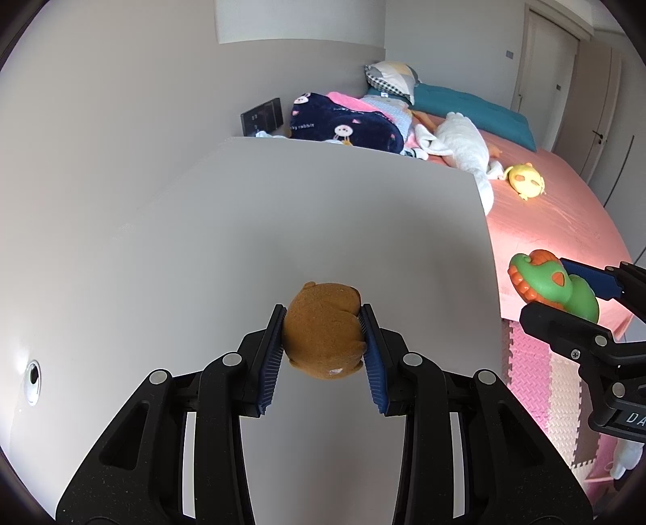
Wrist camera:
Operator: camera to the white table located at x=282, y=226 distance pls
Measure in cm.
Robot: Somewhere near 27.0 cm.
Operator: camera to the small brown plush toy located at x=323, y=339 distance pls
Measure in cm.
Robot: Somewhere near 9.1 cm.
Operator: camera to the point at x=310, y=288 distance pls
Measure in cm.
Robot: Somewhere near 11.4 cm.
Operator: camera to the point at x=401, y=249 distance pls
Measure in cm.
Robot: Somewhere near 24.6 cm.
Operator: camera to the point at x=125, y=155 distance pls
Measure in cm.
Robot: Somewhere near 25.6 cm.
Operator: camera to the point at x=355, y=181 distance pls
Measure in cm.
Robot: Somewhere near 33.1 cm.
